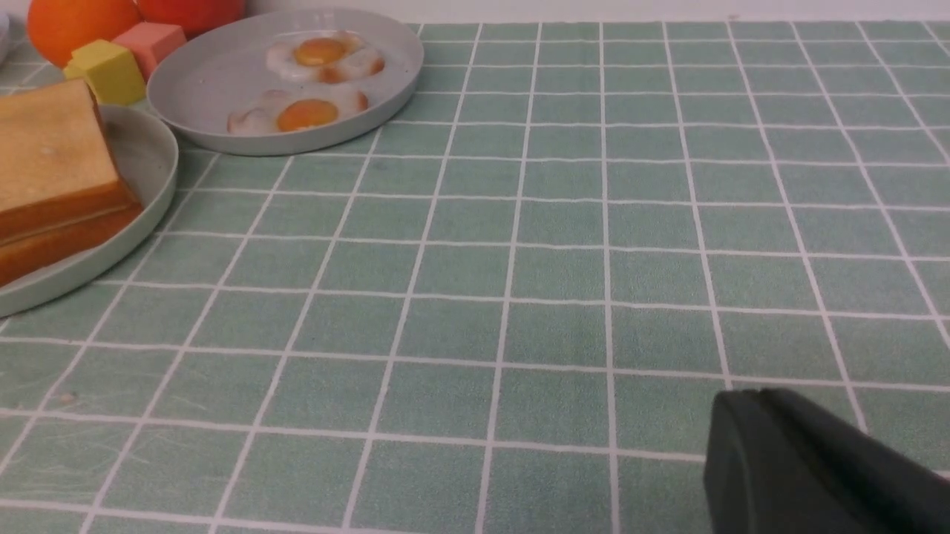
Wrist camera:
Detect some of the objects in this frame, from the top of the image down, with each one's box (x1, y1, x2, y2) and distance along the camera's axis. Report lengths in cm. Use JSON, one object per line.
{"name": "gray plate", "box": [147, 7, 424, 156], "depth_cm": 48.1}
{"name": "pink block", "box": [113, 22, 186, 81], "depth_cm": 47.4}
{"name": "fried egg", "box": [266, 31, 385, 84], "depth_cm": 50.4}
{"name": "yellow block", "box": [63, 39, 145, 105], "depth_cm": 45.9}
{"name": "toast bread slice", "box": [0, 79, 140, 245], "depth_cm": 35.2}
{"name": "fried egg", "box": [227, 85, 369, 136], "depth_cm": 45.0}
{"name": "gray plate", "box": [0, 105, 179, 317], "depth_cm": 42.4}
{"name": "toast bread slice", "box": [0, 203, 142, 287], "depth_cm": 34.6}

